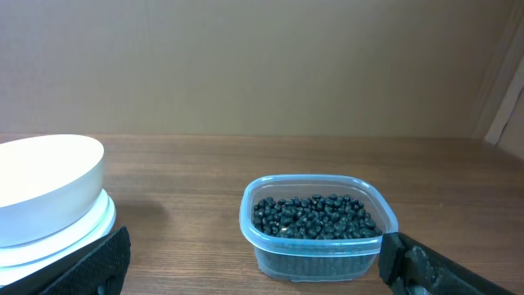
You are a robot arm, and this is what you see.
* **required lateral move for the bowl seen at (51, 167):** Left
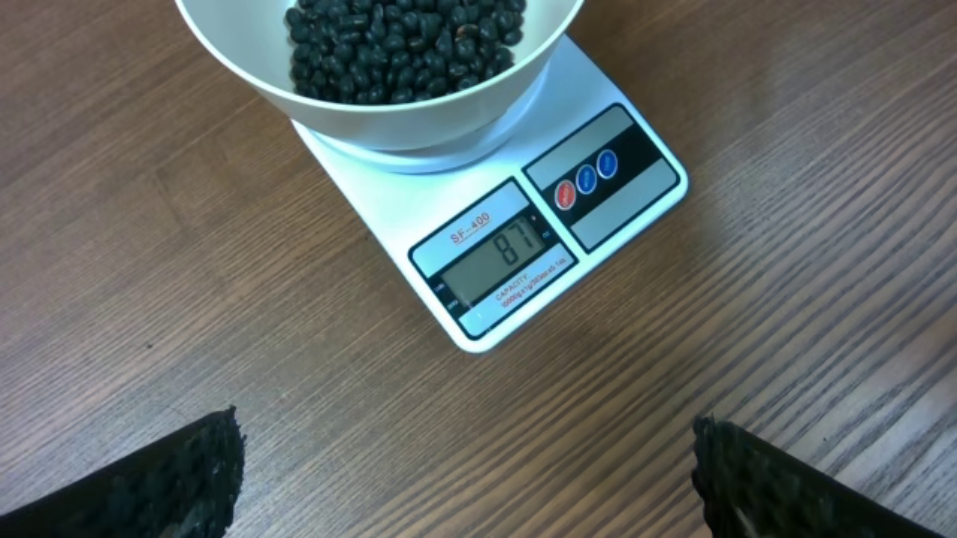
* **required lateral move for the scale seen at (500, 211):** Right
